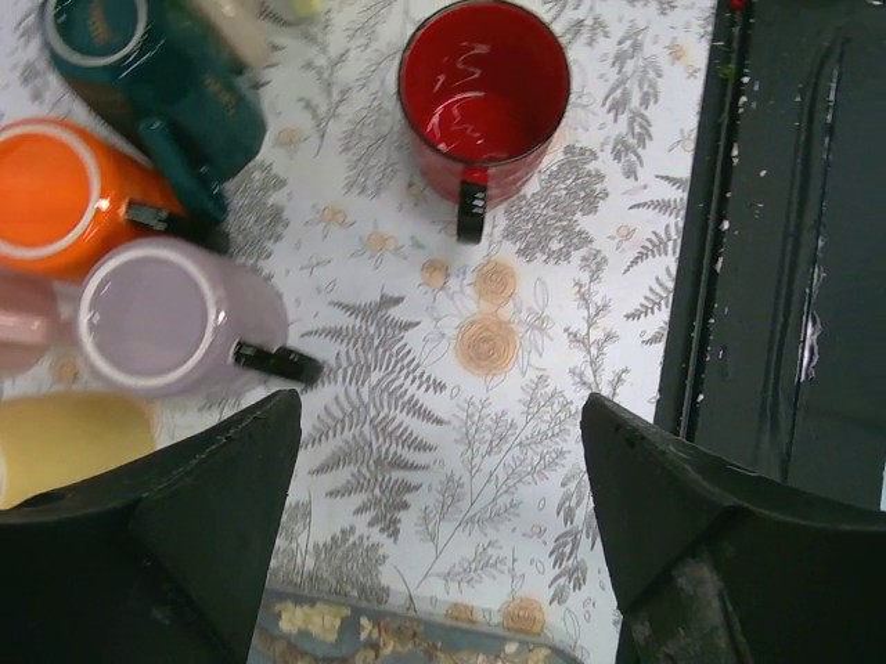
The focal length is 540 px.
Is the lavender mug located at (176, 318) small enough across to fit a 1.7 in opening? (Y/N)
N
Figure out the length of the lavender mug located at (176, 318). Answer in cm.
close to 11.1 cm
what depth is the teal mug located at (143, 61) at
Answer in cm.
Roughly 25.2 cm.
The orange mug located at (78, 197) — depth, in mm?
Maybe 272 mm.
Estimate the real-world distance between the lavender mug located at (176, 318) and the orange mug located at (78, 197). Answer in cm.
It comes to 8.2 cm.
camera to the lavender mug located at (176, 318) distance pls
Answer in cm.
26.7 cm, roughly.
